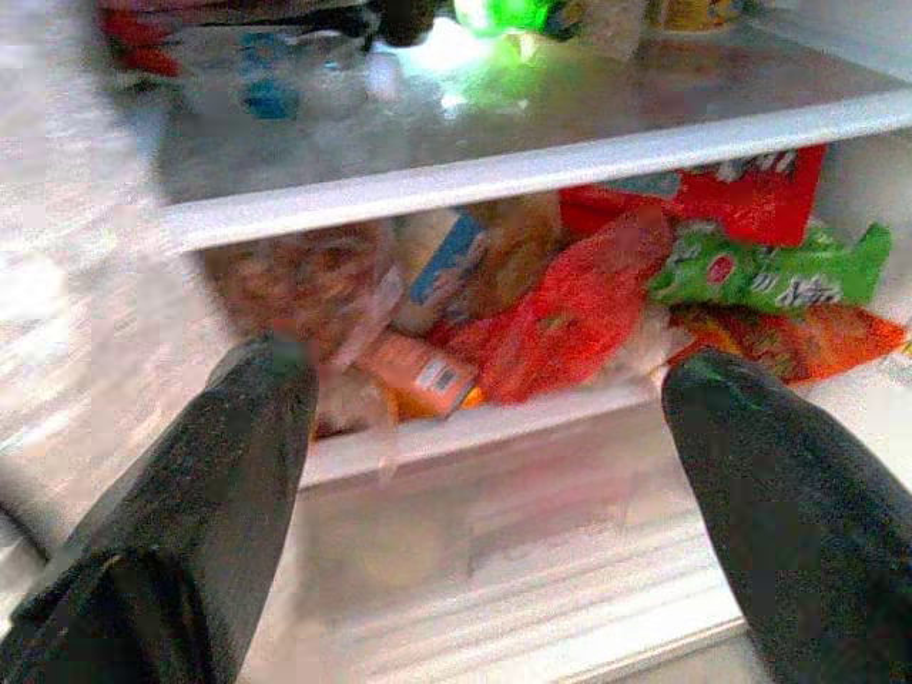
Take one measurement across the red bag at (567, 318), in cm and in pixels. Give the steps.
Real span ≈ 16.5 cm
Edges: (480, 373), (664, 259)
Span in pixels = sqrt((664 - 480)^2 + (373 - 259)^2) = 216 px
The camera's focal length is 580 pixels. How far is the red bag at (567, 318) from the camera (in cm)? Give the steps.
Distance from the camera = focal length * real span / span in pixels = 580 * 16.5 / 216 = 44.3 cm
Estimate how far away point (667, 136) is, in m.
0.34
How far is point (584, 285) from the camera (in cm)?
44.0
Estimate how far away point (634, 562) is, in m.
0.57
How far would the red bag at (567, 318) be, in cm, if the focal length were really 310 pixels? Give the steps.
Distance from the camera = focal length * real span / span in pixels = 310 * 16.5 / 216 = 23.7 cm
